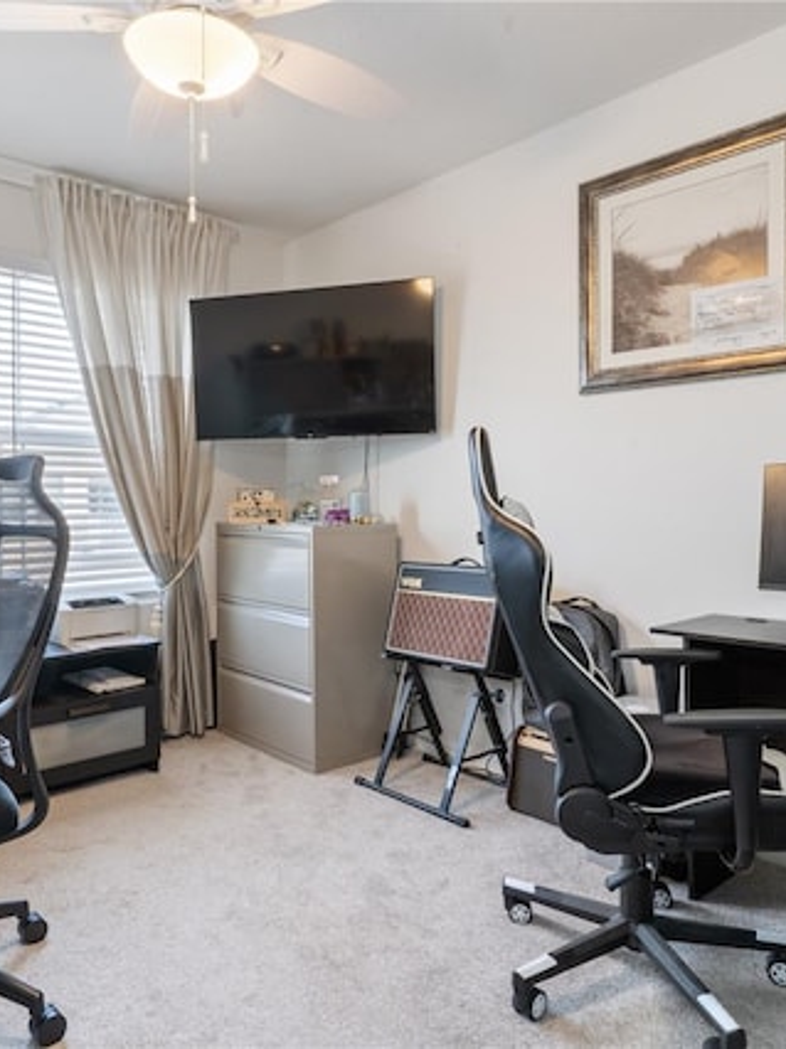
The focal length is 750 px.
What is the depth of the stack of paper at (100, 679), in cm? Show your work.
Edges: (64, 678), (145, 682)
Real size ≈ 35.2 cm
Size in the image = √((145 − 64)² + (682 − 678)²) = 81 px
Distance from the camera = focal length × real size ÷ size in the image = 750 × 35.2 ÷ 81 = 325.9 cm
